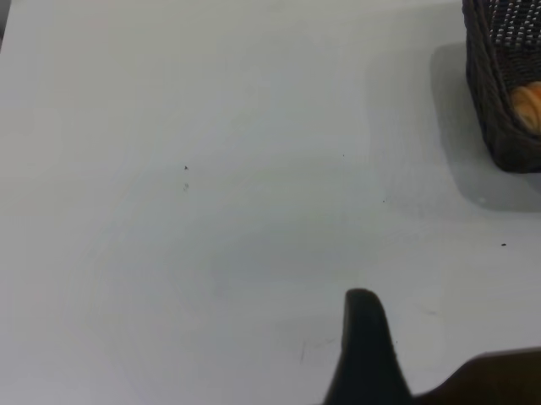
pixel (418, 28) or pixel (476, 312) farther away ... pixel (418, 28)
closer to camera (pixel (120, 172) vs pixel (192, 315)) ... pixel (192, 315)
estimated 3D distance, pixel (347, 67) to pixel (192, 315) (centimeters) ... 30.1
estimated depth of pixel (57, 73) (centimeters) ... 57.1
distance camera to pixel (195, 324) (centimeters) ... 43.6
